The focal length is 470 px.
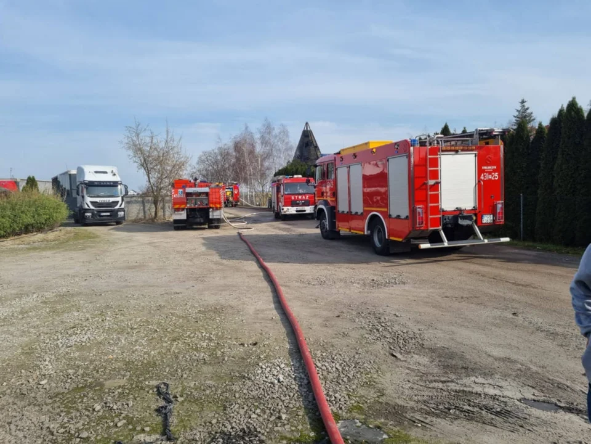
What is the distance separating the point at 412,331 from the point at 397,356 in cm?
92

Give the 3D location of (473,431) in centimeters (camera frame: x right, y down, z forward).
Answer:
(128, 151, 341)

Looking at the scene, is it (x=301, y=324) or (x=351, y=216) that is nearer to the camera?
(x=301, y=324)

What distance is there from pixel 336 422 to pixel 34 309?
5732 mm

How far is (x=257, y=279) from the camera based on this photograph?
9.51m

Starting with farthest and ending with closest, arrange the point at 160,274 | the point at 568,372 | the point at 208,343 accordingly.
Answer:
the point at 160,274
the point at 208,343
the point at 568,372

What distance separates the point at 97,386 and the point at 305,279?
549 centimetres

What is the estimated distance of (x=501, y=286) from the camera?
8211mm

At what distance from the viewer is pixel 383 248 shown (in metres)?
12.2

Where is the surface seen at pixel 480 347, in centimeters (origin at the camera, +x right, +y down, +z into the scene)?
(203, 137, 520)

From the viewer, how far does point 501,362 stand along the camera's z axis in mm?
4762

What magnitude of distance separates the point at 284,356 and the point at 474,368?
6.19ft

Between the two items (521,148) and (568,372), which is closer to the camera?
(568,372)

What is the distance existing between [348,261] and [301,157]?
51.1 meters

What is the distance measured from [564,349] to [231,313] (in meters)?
4.15

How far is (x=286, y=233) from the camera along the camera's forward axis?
1988cm

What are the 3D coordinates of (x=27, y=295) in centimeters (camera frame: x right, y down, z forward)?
(-477, 130, 842)

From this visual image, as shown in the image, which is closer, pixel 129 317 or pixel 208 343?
pixel 208 343

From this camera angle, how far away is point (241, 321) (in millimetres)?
6332

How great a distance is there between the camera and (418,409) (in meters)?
3.79

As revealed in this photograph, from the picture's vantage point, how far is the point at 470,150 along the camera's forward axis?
11.1m

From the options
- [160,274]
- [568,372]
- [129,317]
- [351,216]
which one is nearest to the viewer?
[568,372]

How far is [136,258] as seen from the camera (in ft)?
43.9
